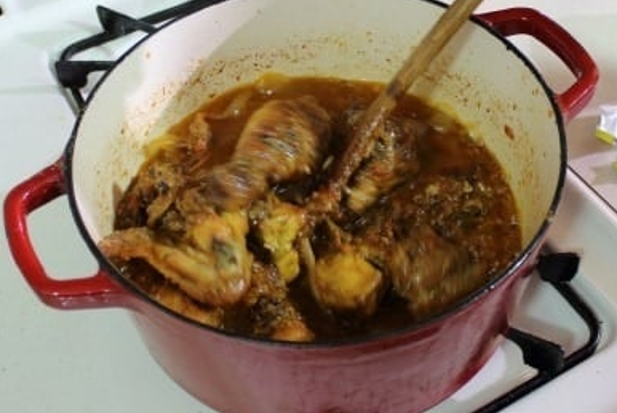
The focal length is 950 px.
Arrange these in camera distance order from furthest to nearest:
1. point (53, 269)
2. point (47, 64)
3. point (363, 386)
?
point (47, 64) > point (53, 269) > point (363, 386)

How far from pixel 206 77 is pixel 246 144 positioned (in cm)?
11

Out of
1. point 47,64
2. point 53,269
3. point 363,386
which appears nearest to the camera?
point 363,386

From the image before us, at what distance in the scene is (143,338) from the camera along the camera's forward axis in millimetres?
670

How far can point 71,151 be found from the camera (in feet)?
2.13

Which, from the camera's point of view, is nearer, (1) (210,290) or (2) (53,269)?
(1) (210,290)

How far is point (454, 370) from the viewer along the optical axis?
25.7 inches

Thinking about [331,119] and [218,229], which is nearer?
[218,229]

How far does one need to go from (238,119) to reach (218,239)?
0.20 meters

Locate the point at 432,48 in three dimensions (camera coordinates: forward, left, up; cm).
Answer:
(74, -10, 12)

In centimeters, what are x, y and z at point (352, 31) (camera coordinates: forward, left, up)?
(84, -4, 16)

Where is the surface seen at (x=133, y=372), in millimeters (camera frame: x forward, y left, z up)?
(742, 133, -125)

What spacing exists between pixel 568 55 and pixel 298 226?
244 millimetres

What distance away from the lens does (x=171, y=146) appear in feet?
2.76

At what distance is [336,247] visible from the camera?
713 millimetres

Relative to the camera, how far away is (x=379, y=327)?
0.69 m

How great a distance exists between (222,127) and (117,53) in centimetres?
17

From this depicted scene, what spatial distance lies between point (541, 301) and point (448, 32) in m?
0.23

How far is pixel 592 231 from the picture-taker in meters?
0.79

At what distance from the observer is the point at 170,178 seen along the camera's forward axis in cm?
78

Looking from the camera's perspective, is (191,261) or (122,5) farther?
(122,5)

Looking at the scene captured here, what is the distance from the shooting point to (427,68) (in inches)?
30.4

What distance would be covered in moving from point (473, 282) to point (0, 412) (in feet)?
1.18
